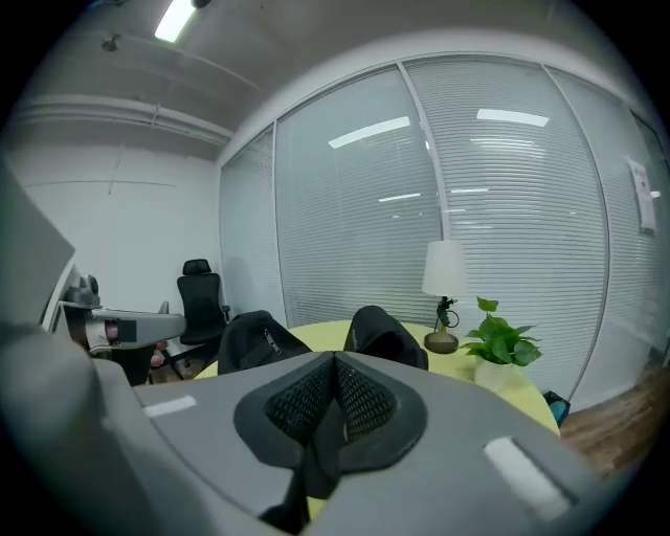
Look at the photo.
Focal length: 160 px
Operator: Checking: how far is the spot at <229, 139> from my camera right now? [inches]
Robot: ~60.4 inches
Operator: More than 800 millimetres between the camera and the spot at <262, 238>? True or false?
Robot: true
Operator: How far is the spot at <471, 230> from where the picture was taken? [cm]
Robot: ~59.7 centimetres
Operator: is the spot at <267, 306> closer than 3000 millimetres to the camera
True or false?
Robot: true
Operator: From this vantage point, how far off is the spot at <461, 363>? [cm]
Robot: ~38.5 centimetres
